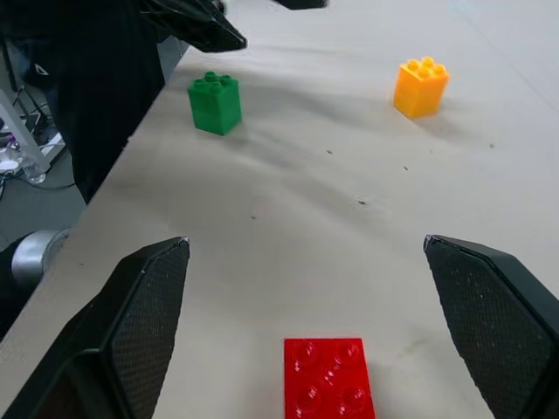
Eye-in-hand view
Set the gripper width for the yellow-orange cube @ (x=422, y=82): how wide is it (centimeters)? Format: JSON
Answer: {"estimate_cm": 4.1}
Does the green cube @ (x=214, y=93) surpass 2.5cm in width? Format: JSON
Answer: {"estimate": true}
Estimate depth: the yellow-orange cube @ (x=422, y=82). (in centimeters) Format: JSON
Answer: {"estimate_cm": 28.5}
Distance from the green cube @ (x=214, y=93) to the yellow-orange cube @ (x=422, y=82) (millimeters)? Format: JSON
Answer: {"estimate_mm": 171}
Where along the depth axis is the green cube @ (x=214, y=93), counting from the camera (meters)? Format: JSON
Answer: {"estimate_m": 0.268}
